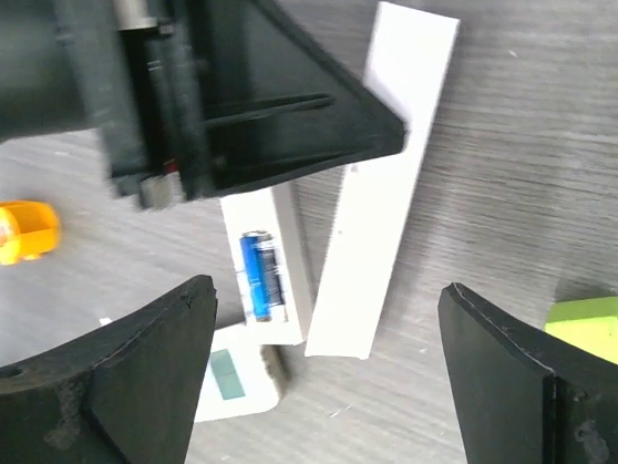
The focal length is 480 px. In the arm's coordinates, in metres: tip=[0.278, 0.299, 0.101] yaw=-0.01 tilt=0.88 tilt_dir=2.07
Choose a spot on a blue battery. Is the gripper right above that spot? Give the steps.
Blue battery: at (249, 240)
Spot straight below the gripper: (422, 249)
Error right in the image ≈ -0.082 m
Error up in the image ≈ 0.000 m
Image right, in the arm's axes = (cos(yaw), sin(yaw)) = (cos(-0.01), sin(-0.01)) = (1.000, -0.010)
Image up, in the arm's axes = (-sin(yaw), cos(yaw)) = (0.010, 1.000)
Move = error right * image right + error up * image up = -0.082 * (1.000, -0.010) + 0.000 * (0.010, 1.000) = (-0.082, 0.001) m
Target = tip + move = (0.278, 0.299) + (-0.082, 0.001) = (0.196, 0.300) m
Length of the move = sqrt((-0.082)^2 + 0.001^2) = 0.082 m
Lined up (within 0.02 m)? 0.082 >= 0.02, so no
